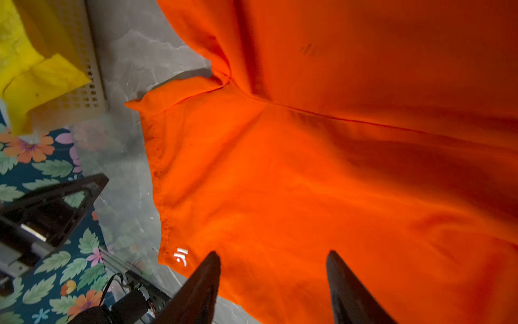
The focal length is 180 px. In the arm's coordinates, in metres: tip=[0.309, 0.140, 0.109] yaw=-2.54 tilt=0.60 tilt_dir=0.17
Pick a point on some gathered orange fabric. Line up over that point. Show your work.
Gathered orange fabric: at (342, 142)
Where the gripper would land: (318, 196)
Gap right in the image ≈ 0.018 m
Gap up in the image ≈ 0.049 m
Image right, in the arm's axes = (cos(yaw), sin(yaw)) = (cos(-2.54), sin(-2.54)) = (-0.824, -0.566)
Image up, in the arm's axes = (-sin(yaw), cos(yaw)) = (0.566, -0.824)
Move = gap right * image right + gap up * image up = 0.018 * (-0.824, -0.566) + 0.049 * (0.566, -0.824) = (0.013, -0.051) m
New position = tip + move = (0.309, 0.140) + (0.013, -0.051) = (0.322, 0.089) m
Length of the move = sqrt(0.013^2 + (-0.051)^2) = 0.053 m
Lined up already (within 0.02 m)? 0.053 >= 0.02, so no
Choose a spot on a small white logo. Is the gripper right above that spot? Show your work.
Small white logo: at (179, 255)
Where the gripper would land: (318, 196)
Gap right in the image ≈ -0.248 m
Gap up in the image ≈ -0.171 m
Image right, in the arm's axes = (cos(yaw), sin(yaw)) = (cos(-2.54), sin(-2.54)) = (-0.824, -0.566)
Image up, in the arm's axes = (-sin(yaw), cos(yaw)) = (0.566, -0.824)
Move = gap right * image right + gap up * image up = -0.248 * (-0.824, -0.566) + (-0.171) * (0.566, -0.824) = (0.108, 0.281) m
New position = tip + move = (0.309, 0.140) + (0.108, 0.281) = (0.417, 0.421) m
Length of the move = sqrt(0.108^2 + 0.281^2) = 0.301 m
Lined up (within 0.02 m)? 0.301 >= 0.02, so no
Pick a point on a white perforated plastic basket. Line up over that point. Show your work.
White perforated plastic basket: at (81, 105)
Where the gripper would land: (318, 196)
Gap right in the image ≈ -0.415 m
Gap up in the image ≈ 0.080 m
Image right, in the arm's axes = (cos(yaw), sin(yaw)) = (cos(-2.54), sin(-2.54)) = (-0.824, -0.566)
Image up, in the arm's axes = (-sin(yaw), cos(yaw)) = (0.566, -0.824)
Move = gap right * image right + gap up * image up = -0.415 * (-0.824, -0.566) + 0.080 * (0.566, -0.824) = (0.387, 0.169) m
New position = tip + move = (0.309, 0.140) + (0.387, 0.169) = (0.696, 0.309) m
Length of the move = sqrt(0.387^2 + 0.169^2) = 0.422 m
Lined up already (within 0.02 m)? 0.422 >= 0.02, so no
